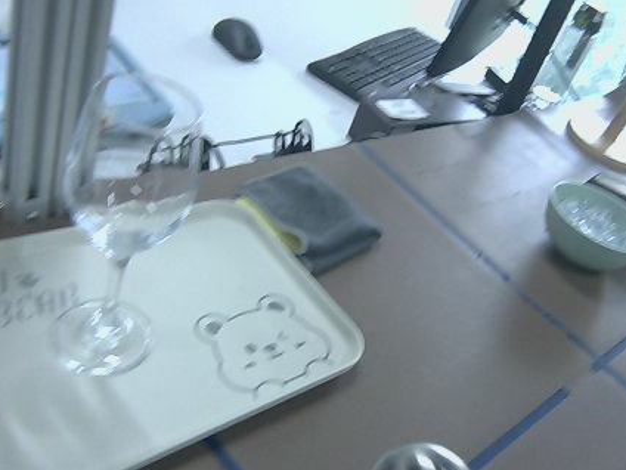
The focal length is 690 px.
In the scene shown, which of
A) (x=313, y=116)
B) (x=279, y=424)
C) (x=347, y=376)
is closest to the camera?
(x=279, y=424)

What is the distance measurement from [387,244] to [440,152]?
0.865 ft

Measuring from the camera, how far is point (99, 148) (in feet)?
1.391

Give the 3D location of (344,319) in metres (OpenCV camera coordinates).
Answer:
(0.028, 0.075, 0.606)

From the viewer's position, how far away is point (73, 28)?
1.701ft

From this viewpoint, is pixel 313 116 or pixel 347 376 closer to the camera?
pixel 347 376

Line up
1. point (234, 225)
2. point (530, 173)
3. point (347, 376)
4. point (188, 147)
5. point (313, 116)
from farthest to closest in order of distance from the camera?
point (313, 116), point (530, 173), point (234, 225), point (347, 376), point (188, 147)

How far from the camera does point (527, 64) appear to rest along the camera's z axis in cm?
120.5

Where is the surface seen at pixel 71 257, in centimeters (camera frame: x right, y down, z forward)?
(-19.5, 1.9, 57.9)

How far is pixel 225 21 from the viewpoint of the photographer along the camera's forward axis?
1233 mm

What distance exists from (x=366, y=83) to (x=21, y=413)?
92.9cm

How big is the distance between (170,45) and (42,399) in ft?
2.673

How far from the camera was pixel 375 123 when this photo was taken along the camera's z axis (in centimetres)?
106.4

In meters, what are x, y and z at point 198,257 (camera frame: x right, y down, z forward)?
(-0.101, 0.021, 0.623)

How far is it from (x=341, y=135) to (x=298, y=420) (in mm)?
667

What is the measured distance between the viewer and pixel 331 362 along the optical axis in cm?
56.8

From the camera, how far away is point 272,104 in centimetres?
111.7

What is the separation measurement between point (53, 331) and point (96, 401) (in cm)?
6.9

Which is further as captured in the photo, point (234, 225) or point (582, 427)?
point (234, 225)

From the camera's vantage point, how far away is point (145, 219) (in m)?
0.437

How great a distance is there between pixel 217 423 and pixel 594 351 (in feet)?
1.373

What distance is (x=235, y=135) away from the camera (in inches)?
39.65

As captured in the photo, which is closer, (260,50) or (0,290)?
(0,290)
